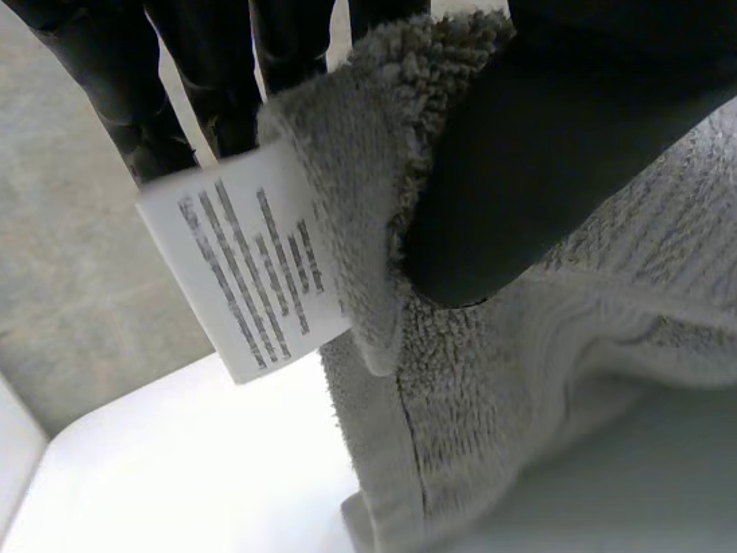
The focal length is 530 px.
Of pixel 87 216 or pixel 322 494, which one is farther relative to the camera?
pixel 87 216

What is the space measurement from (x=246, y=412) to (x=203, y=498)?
111mm

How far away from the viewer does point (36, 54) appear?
56.9 cm

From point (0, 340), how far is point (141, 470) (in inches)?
11.10

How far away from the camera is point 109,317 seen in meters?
0.660

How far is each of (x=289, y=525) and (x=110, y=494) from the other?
0.224 metres

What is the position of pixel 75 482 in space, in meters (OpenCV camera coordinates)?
(-0.298, 0.210, 0.527)

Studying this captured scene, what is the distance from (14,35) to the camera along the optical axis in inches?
22.01

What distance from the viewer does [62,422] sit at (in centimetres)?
66.8

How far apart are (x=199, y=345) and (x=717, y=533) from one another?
0.603m

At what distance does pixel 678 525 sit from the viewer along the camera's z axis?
259 millimetres

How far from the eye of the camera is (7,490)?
0.528 m

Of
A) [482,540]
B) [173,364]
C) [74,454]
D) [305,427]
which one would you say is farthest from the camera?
[173,364]

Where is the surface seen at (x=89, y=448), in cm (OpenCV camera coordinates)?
(-31.4, 19.4, 58.4)

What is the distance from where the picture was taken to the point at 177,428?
1.786ft

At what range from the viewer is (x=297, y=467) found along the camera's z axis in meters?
0.411

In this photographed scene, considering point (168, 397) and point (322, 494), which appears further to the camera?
point (168, 397)

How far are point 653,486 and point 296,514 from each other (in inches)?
8.95

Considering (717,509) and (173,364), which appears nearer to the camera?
(717,509)

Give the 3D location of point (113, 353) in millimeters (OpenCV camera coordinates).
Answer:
(-327, 99, 672)

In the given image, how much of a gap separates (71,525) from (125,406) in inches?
8.08

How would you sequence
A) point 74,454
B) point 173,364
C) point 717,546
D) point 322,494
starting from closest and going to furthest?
point 717,546
point 322,494
point 74,454
point 173,364

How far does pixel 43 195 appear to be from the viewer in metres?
0.605
